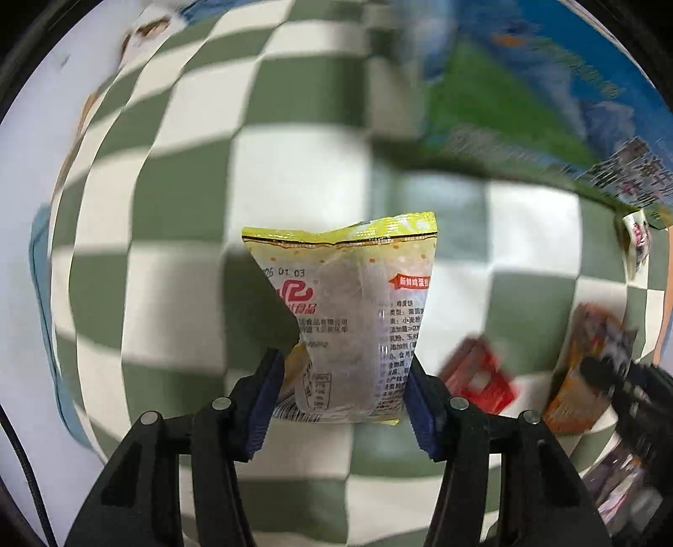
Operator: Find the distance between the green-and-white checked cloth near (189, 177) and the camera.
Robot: That's 135 millimeters.
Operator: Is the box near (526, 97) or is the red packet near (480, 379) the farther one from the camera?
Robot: The more distant is the red packet.
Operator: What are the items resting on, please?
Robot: A green-and-white checked cloth
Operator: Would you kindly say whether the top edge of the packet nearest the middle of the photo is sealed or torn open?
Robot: Sealed
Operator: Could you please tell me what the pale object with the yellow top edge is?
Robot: It is a packaged food item in a plastic wrapper with Chinese writing on it.
